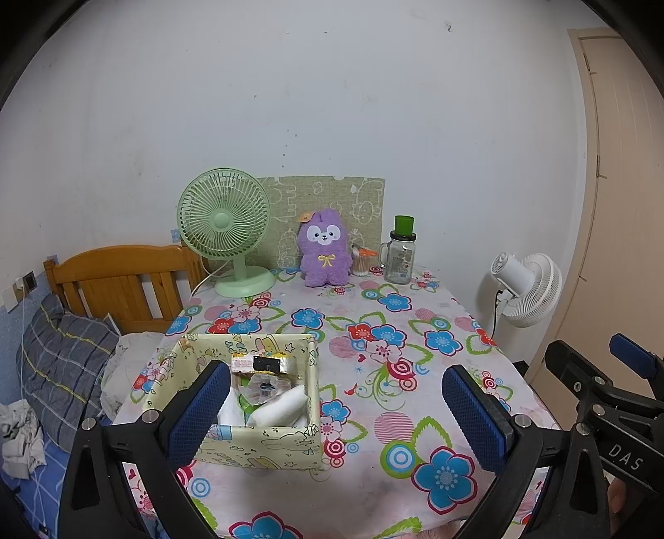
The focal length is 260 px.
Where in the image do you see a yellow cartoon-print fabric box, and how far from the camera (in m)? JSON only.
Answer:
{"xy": [266, 444], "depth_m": 0.208}

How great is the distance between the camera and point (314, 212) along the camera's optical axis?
0.709 m

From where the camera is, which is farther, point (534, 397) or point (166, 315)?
point (166, 315)

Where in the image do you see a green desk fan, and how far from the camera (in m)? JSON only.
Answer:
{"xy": [226, 232], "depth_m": 0.506}

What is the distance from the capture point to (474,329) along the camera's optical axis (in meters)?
0.504

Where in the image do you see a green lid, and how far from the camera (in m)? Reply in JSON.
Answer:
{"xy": [404, 226], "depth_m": 0.640}

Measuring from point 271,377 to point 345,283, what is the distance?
0.478 m

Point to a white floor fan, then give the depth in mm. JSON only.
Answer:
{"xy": [525, 290], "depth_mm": 703}

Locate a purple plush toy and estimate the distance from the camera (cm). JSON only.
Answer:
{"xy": [324, 250], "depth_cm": 66.3}

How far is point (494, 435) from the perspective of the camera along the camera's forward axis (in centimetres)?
5.9

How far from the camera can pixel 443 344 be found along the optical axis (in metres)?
0.464

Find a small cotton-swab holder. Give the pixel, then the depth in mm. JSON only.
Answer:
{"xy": [362, 261], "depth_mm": 727}

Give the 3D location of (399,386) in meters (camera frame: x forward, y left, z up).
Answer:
(0.375, -0.102, -0.152)

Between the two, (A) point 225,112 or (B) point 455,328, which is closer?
(B) point 455,328

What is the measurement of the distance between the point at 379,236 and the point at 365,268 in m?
0.123

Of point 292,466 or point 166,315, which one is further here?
point 166,315

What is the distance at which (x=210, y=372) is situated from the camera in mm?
96

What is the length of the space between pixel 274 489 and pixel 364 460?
0.375 ft

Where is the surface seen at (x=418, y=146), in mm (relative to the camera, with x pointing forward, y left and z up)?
(660, -258, 439)

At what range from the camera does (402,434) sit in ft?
0.965

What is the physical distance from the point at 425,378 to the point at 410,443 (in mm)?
128

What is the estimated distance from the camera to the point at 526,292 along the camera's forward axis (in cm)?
69.9

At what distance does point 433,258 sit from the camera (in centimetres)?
83.6
